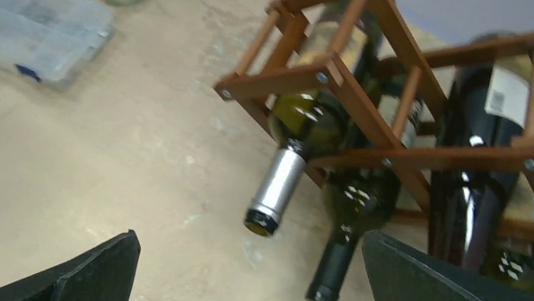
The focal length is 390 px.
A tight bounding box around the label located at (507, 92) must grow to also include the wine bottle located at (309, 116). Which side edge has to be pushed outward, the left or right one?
Left.
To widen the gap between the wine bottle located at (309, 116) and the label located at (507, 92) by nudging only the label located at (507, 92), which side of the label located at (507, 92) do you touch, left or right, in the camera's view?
Left.
